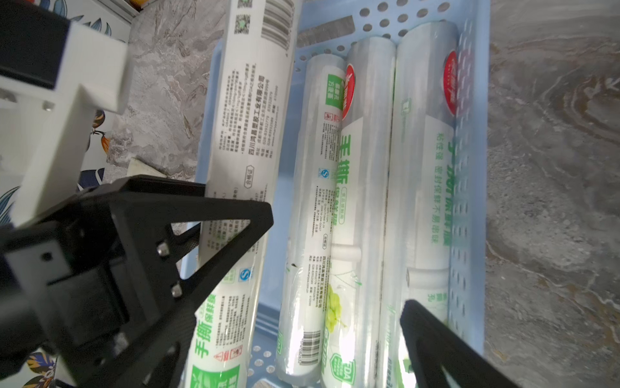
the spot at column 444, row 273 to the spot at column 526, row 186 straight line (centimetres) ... 10.1
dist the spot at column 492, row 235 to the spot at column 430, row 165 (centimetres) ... 8.4
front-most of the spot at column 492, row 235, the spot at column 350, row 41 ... spot at column 492, row 235
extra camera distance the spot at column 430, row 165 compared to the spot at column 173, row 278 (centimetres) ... 6.4
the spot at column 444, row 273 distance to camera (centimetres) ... 16.5
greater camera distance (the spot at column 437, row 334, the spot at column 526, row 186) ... spot at column 526, row 186
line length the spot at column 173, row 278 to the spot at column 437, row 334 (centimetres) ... 11.3
